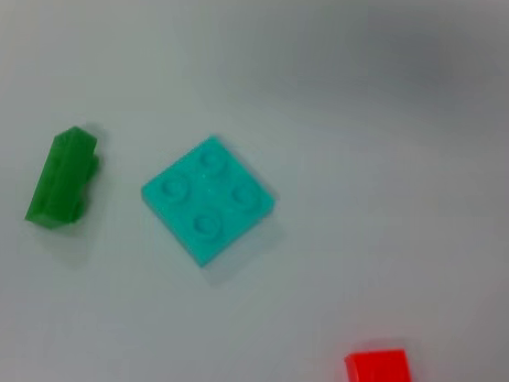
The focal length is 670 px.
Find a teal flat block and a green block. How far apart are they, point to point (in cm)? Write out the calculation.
Teal flat block: pixel (208, 198), depth ≈ 21.6 cm
Green block: pixel (61, 177), depth ≈ 21.4 cm
Offset in the image plane ≈ 4.8 cm
Depth offset = 21.6 - 21.4 = 0.2 cm
Straight-line distance = √(offset in the image plane² + depth offset²) = √(4.8² + 0.2²) = 4.8 cm
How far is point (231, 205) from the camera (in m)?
0.215
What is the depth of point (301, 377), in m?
0.201
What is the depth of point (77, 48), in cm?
24.4
